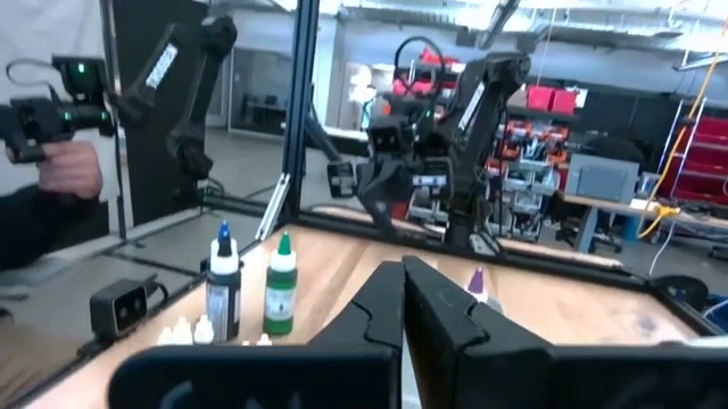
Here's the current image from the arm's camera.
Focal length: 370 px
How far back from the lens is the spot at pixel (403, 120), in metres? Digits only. 0.50
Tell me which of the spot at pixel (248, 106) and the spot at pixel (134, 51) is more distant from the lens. spot at pixel (248, 106)
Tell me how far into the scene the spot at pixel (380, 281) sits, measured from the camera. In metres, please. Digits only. 0.09
